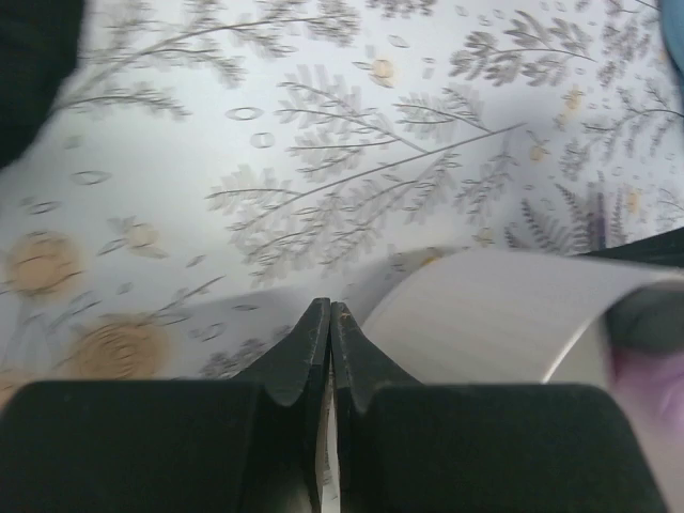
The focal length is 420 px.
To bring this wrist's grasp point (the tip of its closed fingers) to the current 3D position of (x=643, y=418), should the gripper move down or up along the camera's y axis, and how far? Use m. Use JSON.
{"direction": "down", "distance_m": 0.045}

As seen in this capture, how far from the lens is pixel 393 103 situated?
180 mm

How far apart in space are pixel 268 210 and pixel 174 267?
40 millimetres

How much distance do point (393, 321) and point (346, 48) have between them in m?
0.109

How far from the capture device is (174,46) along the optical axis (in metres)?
0.137

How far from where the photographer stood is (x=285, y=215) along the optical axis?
16.5 centimetres

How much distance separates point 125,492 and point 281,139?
0.144m

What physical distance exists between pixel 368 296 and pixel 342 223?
3.6 cm

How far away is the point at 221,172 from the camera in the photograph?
151 mm

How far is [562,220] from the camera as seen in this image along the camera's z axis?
250mm

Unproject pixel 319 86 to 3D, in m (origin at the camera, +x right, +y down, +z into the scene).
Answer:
(-0.006, -0.068, 0.163)

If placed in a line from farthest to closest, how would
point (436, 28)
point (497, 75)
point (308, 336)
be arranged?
point (497, 75) → point (436, 28) → point (308, 336)

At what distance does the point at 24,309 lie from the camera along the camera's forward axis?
0.421 ft

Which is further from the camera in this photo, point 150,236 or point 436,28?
point 436,28

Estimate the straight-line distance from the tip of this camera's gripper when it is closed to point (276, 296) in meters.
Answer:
0.029

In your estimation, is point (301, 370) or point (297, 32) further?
point (297, 32)

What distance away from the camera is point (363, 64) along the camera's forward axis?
17.1 cm

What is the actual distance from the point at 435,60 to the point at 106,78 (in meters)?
0.135

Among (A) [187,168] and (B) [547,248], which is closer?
(A) [187,168]

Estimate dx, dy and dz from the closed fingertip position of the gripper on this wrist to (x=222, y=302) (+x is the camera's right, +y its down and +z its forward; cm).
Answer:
(-4.0, -0.2, 0.9)

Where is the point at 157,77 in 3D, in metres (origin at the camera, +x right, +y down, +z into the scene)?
(-0.058, -0.060, 0.136)

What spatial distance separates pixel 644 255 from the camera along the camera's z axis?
181 millimetres

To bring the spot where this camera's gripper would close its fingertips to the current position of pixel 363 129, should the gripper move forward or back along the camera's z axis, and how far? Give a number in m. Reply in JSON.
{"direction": "forward", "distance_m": 0.026}

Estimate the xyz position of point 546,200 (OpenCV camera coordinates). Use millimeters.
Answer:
(123, -35, 240)

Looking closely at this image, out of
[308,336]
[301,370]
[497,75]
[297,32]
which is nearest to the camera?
[301,370]

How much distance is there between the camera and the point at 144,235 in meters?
0.142

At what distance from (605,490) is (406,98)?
0.177m
